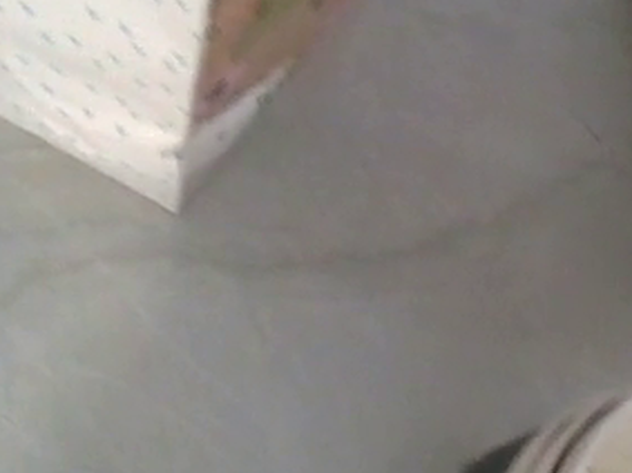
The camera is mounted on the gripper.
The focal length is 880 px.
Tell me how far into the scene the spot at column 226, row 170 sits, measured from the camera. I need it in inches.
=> Close to 13.7 inches.
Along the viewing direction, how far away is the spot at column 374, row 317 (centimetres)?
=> I'd estimate 34.1 centimetres.
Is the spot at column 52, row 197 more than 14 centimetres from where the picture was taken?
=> Yep
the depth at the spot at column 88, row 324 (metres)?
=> Roughly 0.322 metres from the viewpoint.
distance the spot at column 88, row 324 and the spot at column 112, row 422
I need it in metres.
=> ~0.036 metres
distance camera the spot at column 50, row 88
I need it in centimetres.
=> The spot at column 50, row 88 sits about 28.1 centimetres away.
